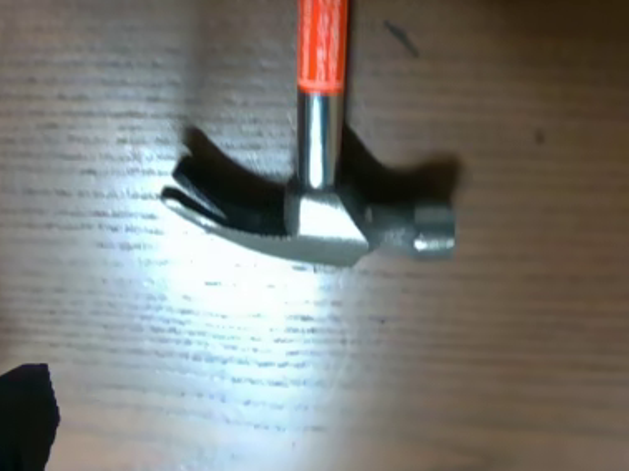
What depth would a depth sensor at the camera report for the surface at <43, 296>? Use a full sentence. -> Measured from the camera, the surface at <43, 296> is 15.2 centimeters away.
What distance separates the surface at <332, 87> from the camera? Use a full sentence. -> The surface at <332, 87> sits 10.9 centimeters from the camera.
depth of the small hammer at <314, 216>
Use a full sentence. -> From the lens, the small hammer at <314, 216> is about 12.1 centimeters away.
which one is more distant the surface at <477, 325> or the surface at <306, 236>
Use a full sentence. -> For the surface at <477, 325> versus the surface at <306, 236>, the deeper object is the surface at <477, 325>.
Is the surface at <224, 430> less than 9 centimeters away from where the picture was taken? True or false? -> False.
